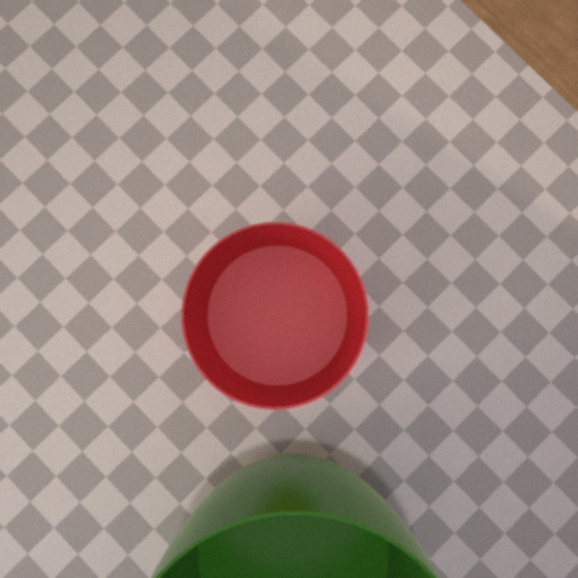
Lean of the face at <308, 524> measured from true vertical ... 90 degrees
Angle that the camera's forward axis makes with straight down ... 4 degrees
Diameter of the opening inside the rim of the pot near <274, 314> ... 0.110 m
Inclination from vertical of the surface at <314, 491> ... 1 degree
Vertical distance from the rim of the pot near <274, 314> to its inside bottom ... 0.056 m
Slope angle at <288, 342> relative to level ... 0 degrees
